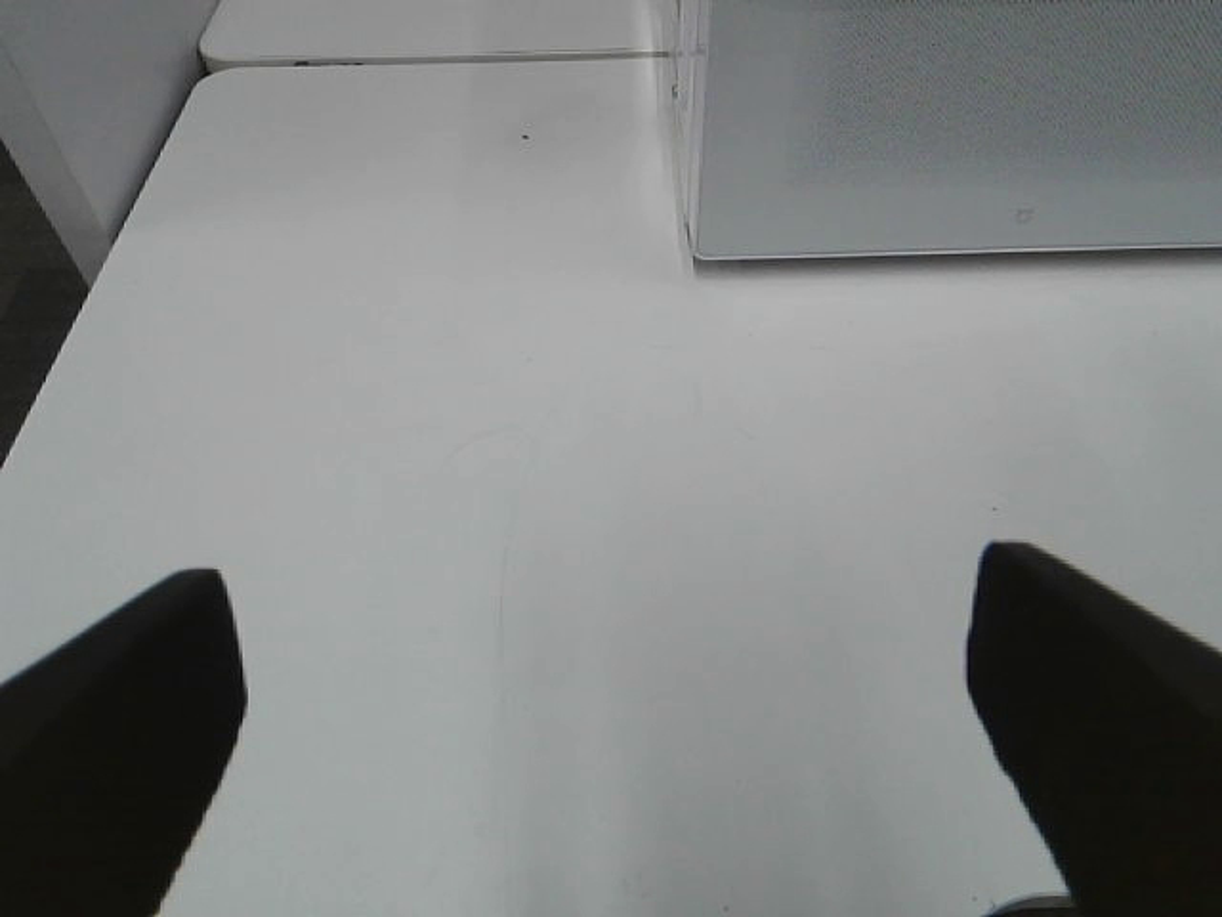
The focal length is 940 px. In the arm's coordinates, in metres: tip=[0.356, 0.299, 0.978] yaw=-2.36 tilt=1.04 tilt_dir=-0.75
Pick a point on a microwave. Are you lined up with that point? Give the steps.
Microwave: at (846, 125)
Spot straight below the gripper: below the image
Offset right in the image ≈ 0.110 m
Offset up in the image ≈ 0.347 m
Image right, in the arm's axes = (cos(yaw), sin(yaw)) = (cos(-2.36), sin(-2.36)) = (-0.710, -0.704)
Image up, in the arm's axes = (-sin(yaw), cos(yaw)) = (0.704, -0.710)
Move = offset right × image right + offset up × image up = 0.110 × (-0.710, -0.704) + 0.347 × (0.704, -0.710) = (0.166, -0.324) m
Target = tip + move = (0.356, 0.299) + (0.166, -0.324) = (0.522, -0.025) m
Distance to move = √(0.166² + (-0.324)²) = 0.364 m
Lined up (within 0.02 m)? 0.364 ≥ 0.02, so no
